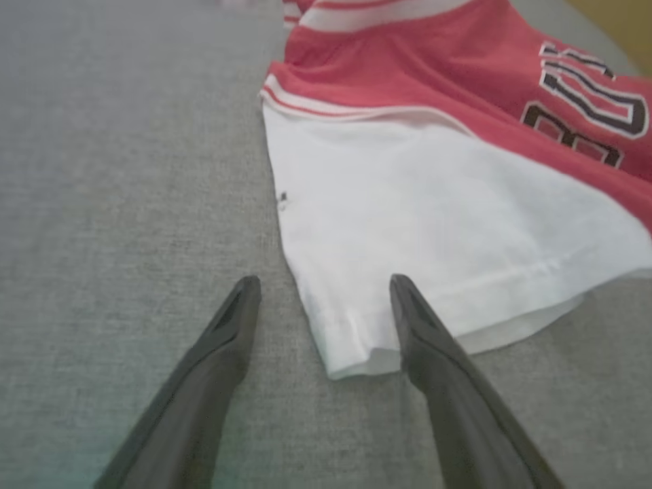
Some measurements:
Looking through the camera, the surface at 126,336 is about 8.7 centimeters away.
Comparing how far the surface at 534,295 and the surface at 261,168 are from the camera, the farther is the surface at 261,168.
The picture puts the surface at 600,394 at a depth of 10.7 centimeters.
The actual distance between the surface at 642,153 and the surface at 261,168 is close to 19.0 centimeters.
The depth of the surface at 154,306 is 9.3 centimeters.
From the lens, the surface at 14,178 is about 10.9 centimeters away.
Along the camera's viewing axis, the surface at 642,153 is 16.5 centimeters out.
